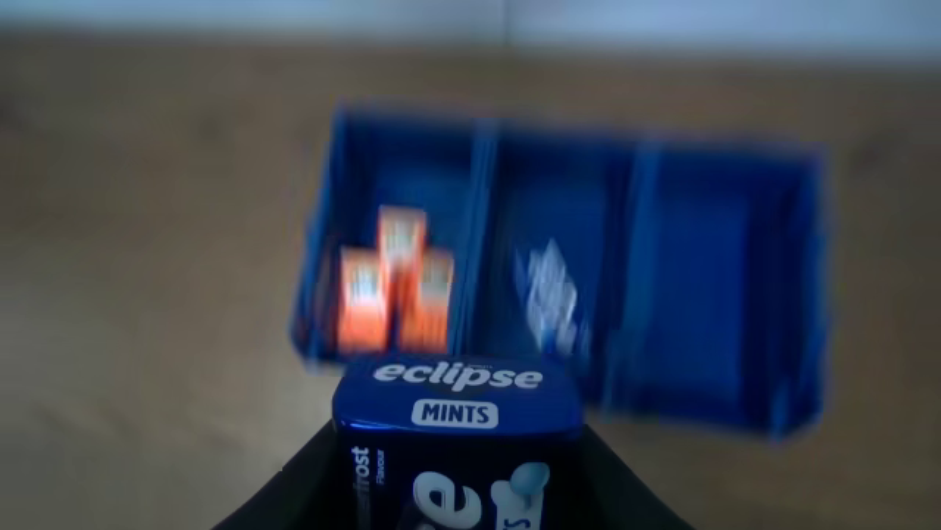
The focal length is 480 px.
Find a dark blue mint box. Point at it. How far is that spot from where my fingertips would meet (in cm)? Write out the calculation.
Where the fingertips would meet: pixel (469, 417), depth ≈ 9.9 cm
Dark blue mint box: pixel (459, 427), depth ≈ 6.7 cm
Forward = object depth − fingertip depth = 6.7 − 9.9 = -3.2 cm
Right of the fingertips ≈ -0.1 cm
Down from the fingertips ≈ -0.9 cm
Distance = √(forward² + right² + down²) = √((-3.2)² + (-0.1)² + (-0.9)²) = 3.3 cm
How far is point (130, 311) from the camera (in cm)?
37.4
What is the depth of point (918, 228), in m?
0.350
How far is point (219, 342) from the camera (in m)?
0.363
